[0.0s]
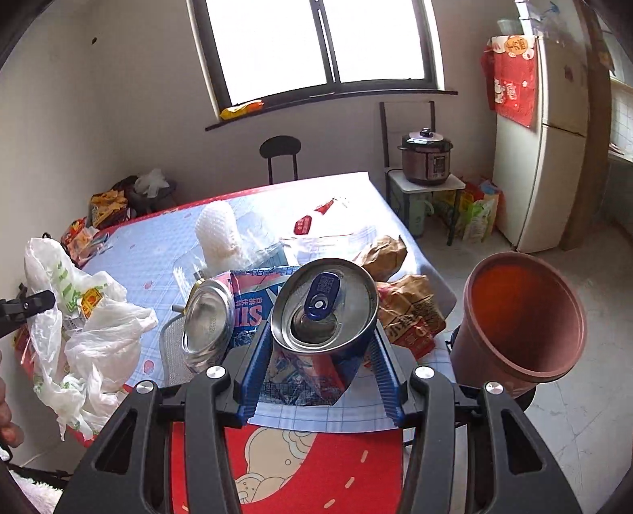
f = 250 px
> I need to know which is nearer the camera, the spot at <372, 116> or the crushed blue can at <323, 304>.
crushed blue can at <323, 304>
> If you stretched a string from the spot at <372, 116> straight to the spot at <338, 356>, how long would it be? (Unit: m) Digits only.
1.52
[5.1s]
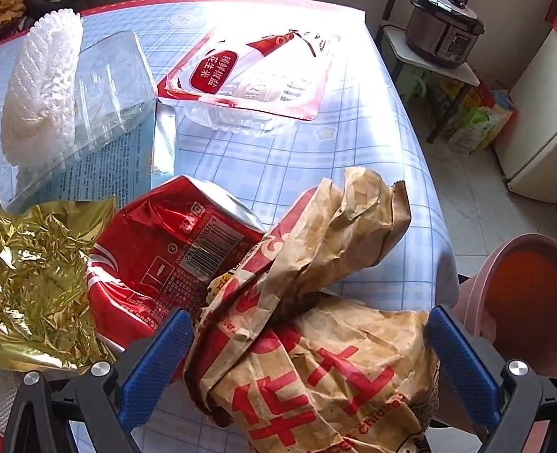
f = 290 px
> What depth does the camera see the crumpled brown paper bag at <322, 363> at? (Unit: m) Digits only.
0.09
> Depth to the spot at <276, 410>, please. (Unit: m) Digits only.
0.08
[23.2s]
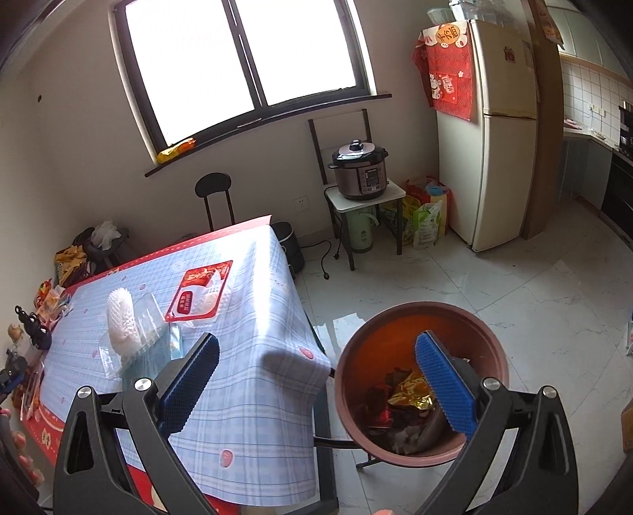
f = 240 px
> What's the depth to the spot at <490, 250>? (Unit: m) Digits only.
1.29
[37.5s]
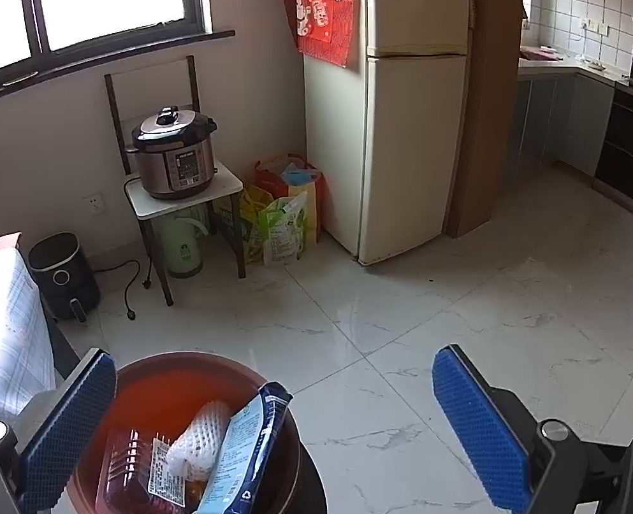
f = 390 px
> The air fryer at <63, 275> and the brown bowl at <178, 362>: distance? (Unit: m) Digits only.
1.13
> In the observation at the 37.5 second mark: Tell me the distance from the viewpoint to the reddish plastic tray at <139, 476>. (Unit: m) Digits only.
0.34
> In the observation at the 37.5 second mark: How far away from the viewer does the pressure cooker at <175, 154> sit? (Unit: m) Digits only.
1.15
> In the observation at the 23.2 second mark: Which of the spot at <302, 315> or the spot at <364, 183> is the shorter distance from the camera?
spot at <302, 315>
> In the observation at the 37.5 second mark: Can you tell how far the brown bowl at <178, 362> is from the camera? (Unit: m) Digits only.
0.44
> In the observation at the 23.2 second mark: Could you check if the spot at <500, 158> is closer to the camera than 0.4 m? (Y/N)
N.
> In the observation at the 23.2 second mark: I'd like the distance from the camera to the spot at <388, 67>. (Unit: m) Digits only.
1.06
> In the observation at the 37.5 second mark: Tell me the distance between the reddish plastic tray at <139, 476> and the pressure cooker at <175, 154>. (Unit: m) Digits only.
1.02
